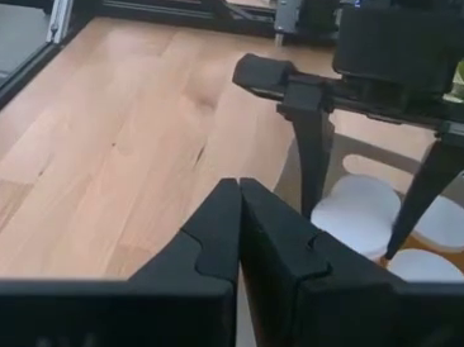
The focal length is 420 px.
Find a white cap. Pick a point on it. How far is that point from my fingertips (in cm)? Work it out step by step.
Where the fingertips would meet: at (237, 209), depth ≈ 10.9 cm
White cap: at (418, 265), depth ≈ 24.3 cm
Forward = object depth − fingertip depth = 24.3 − 10.9 = 13.4 cm
Right of the fingertips ≈ 12.1 cm
Down from the fingertips ≈ 5.6 cm
Distance = √(forward² + right² + down²) = √(13.4² + 12.1² + 5.6²) = 18.9 cm
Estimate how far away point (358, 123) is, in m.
0.477
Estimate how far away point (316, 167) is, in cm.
25.9
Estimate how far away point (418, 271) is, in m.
0.240
